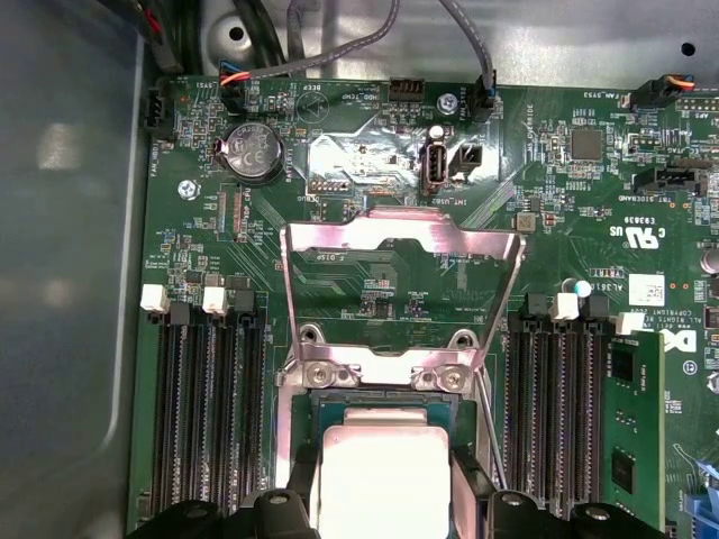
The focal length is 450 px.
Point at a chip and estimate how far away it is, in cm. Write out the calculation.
Pixel: (585, 139)
Edge pixels: (586, 129), (586, 160)
Size in pixels = 160 - 129 = 31 px
True size ≈ 1.1 cm
Distance from the camera = focal length · true size / size in pixels = 450 · 1.1 / 31 = 16.0 cm
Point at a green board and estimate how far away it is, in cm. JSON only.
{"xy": [600, 233], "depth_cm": 16.2}
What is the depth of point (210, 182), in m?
0.164
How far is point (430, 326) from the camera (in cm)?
16.0
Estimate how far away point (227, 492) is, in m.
0.155
